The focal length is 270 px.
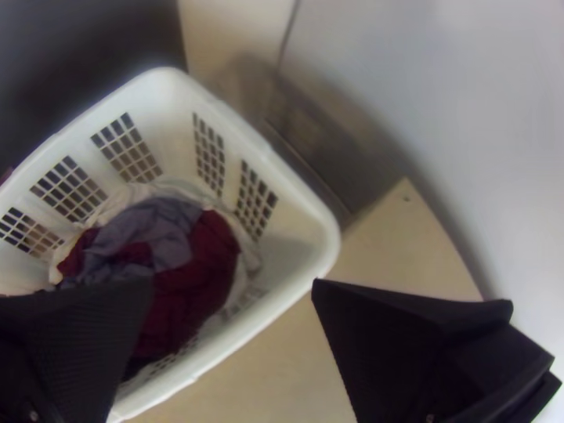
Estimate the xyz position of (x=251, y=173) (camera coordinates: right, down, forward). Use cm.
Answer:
(-4.1, -5.2, 36.5)

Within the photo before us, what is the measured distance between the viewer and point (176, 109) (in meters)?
0.405

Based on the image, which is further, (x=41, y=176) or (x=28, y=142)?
(x=28, y=142)

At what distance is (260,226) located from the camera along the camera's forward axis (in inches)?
17.64

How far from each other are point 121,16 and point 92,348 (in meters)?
1.007

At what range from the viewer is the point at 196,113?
382 millimetres

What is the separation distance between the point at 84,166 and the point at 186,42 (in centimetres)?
82.5

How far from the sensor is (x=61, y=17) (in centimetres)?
43.2

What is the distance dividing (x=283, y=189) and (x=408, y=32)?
317 mm

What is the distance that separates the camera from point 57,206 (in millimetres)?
382

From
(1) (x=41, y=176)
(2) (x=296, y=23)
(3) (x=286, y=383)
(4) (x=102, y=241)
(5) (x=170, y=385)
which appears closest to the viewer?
(5) (x=170, y=385)

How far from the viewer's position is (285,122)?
2.449 feet

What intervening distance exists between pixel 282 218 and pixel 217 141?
15.2 centimetres

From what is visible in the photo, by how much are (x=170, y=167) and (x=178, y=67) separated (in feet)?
2.499

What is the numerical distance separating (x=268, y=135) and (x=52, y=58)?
30.58 inches

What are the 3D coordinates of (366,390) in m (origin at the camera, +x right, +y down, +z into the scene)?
(0.030, 0.056, 0.070)

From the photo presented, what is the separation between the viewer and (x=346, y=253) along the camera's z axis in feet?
1.044

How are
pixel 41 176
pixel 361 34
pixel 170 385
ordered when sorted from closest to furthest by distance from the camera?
pixel 170 385 → pixel 41 176 → pixel 361 34

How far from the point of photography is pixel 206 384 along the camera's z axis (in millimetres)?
242

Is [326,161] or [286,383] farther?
[326,161]

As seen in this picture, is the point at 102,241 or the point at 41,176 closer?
the point at 41,176

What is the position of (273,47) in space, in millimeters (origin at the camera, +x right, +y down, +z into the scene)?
(-3, -404, 580)

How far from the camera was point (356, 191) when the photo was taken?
2.192ft
